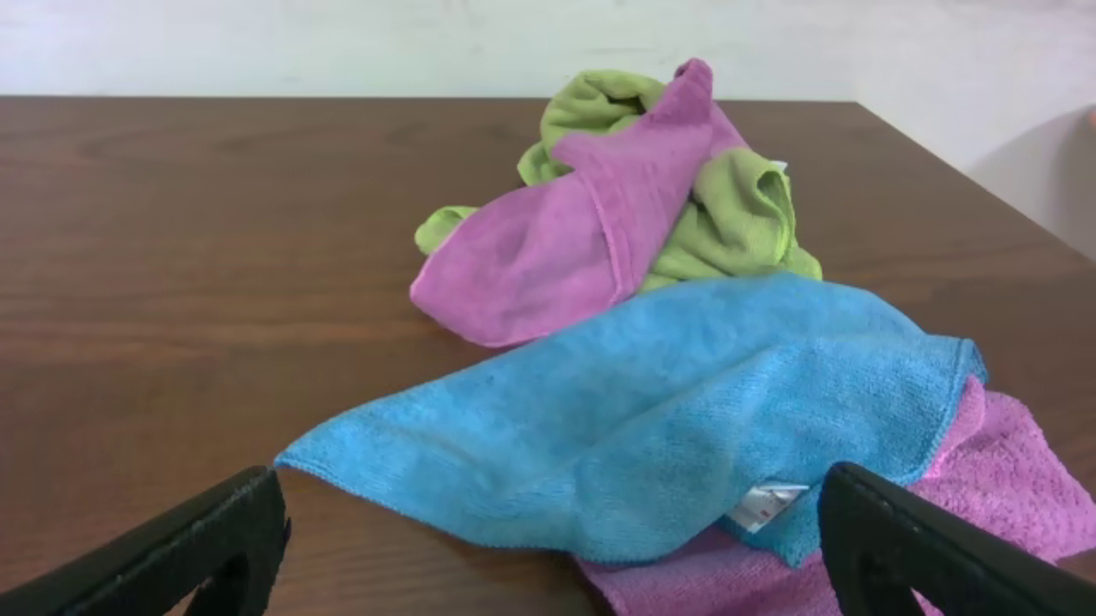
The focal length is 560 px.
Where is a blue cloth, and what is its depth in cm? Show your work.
Location: (588, 445)
Endpoints: (347, 411), (950, 423)
Apparent size = sqrt((950 - 347)^2 + (423 - 411)^2) = 603 px
Real size ≈ 24.9 cm
Depth = focal length * real size / apparent size = 560 * 24.9 / 603 = 23.1 cm
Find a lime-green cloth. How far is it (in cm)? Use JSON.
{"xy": [732, 238], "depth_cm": 34.0}
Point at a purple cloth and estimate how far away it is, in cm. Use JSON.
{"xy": [545, 259], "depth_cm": 31.4}
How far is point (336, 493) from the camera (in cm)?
24.5
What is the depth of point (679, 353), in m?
0.302
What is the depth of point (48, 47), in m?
0.499
